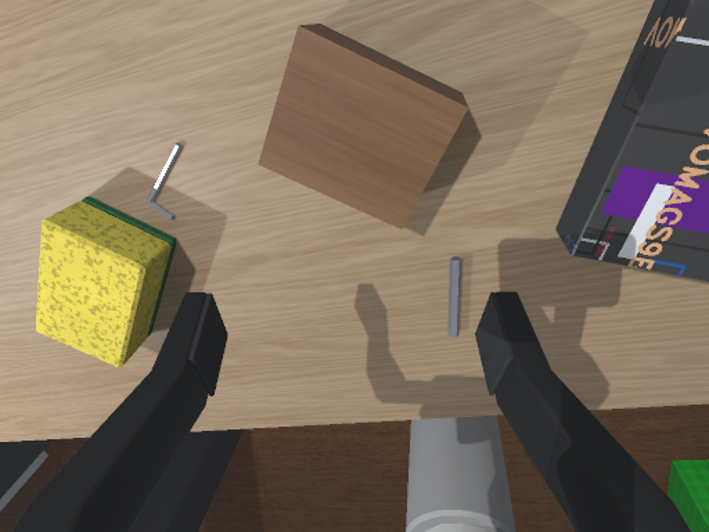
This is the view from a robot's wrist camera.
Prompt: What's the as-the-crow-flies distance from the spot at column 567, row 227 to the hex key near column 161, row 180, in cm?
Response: ~21.4 cm.

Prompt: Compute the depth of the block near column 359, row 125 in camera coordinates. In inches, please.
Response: ~6.7 in.

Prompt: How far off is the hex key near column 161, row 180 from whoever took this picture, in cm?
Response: ~23.5 cm.

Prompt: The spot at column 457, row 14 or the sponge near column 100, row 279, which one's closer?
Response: The spot at column 457, row 14.

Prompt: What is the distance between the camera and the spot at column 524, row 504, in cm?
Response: ~160.8 cm.

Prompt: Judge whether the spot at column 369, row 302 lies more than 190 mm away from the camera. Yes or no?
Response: Yes.

